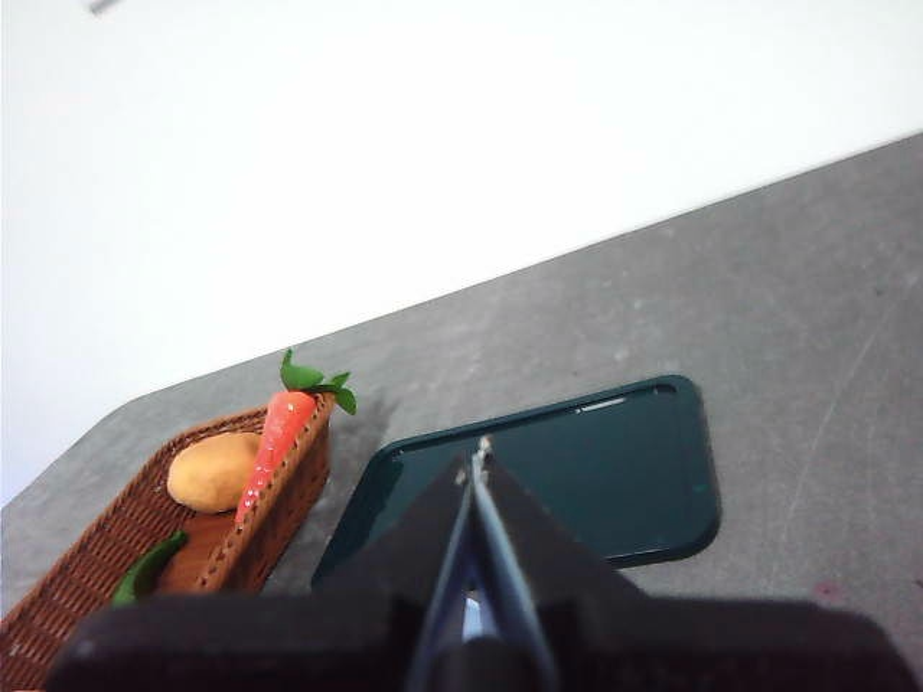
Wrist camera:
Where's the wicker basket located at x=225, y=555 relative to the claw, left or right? left
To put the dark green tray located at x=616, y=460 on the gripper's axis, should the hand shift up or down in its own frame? down
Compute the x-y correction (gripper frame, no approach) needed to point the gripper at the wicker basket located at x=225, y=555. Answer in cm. left by 15.6 / down by 20.0
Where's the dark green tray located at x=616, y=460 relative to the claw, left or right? right
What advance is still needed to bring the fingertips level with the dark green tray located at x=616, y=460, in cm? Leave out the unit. 25.9
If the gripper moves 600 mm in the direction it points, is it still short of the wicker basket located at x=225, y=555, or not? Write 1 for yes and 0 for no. 0
